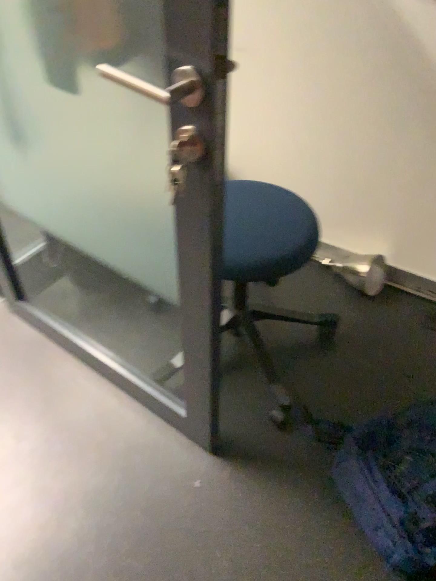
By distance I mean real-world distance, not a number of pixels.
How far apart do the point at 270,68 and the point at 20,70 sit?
3.00 feet

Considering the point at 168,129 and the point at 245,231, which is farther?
the point at 245,231

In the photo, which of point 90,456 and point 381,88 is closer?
point 90,456

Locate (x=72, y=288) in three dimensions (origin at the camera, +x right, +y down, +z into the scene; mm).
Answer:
(-551, 15, 1853)

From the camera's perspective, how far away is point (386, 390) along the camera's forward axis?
1.53 m

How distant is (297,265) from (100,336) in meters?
0.79

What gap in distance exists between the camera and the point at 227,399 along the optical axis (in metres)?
1.51

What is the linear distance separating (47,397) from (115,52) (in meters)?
1.06

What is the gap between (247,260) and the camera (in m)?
1.20

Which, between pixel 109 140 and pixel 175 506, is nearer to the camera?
pixel 109 140

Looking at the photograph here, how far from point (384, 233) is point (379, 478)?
0.94 meters

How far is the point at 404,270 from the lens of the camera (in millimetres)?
1836

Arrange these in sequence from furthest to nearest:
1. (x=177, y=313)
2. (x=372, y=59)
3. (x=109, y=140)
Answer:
(x=372, y=59) > (x=177, y=313) > (x=109, y=140)

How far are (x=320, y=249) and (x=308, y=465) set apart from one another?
916mm

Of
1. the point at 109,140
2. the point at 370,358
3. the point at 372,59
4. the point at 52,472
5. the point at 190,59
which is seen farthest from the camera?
the point at 370,358

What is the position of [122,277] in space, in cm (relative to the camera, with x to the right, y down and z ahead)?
(-36, -3, 184)

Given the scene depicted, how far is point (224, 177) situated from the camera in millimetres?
852

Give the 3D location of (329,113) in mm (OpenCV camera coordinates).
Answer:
(380, -580, 1646)

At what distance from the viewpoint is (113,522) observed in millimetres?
1229

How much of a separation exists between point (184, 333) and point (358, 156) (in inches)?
38.4

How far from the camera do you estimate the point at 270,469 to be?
1.34 metres

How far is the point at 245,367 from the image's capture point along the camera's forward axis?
1.61 metres

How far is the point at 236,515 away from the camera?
1.25 metres
